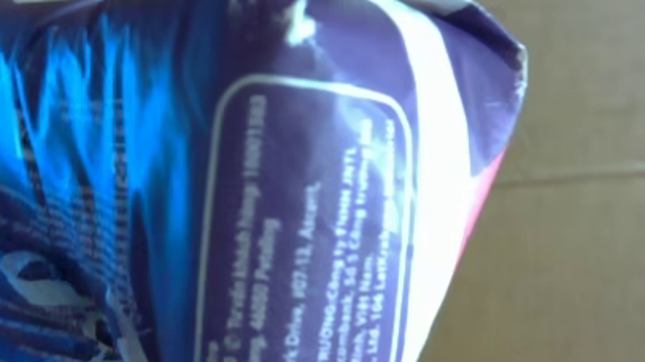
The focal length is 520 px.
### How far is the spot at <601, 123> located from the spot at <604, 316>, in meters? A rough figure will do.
0.10 meters or so.

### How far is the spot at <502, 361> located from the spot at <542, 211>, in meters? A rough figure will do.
0.09 meters or so.

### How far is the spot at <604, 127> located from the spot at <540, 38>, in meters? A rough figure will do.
0.05 meters or so.

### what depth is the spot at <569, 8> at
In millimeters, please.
Approximately 222 millimeters.

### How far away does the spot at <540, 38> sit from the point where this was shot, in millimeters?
Depth: 226 millimeters.

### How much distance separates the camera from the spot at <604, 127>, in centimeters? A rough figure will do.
The depth is 24 centimeters.

